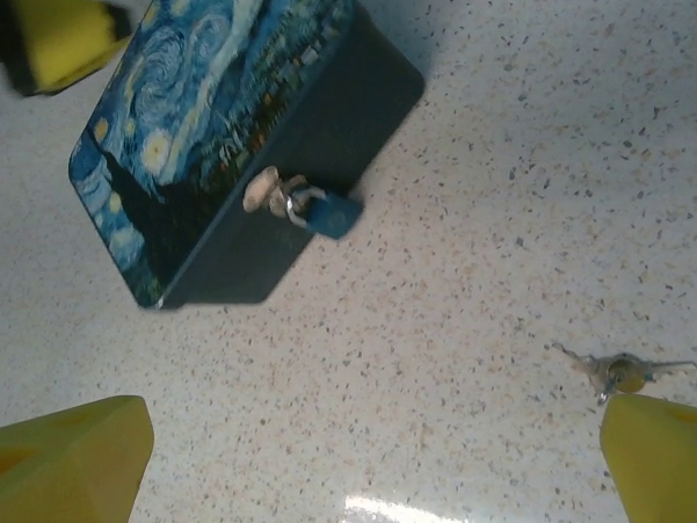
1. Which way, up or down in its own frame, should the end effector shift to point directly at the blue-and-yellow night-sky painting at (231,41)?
Up.
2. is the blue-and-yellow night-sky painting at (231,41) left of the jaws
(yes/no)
Yes.
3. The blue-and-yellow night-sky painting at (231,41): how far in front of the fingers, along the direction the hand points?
15.6 centimeters.
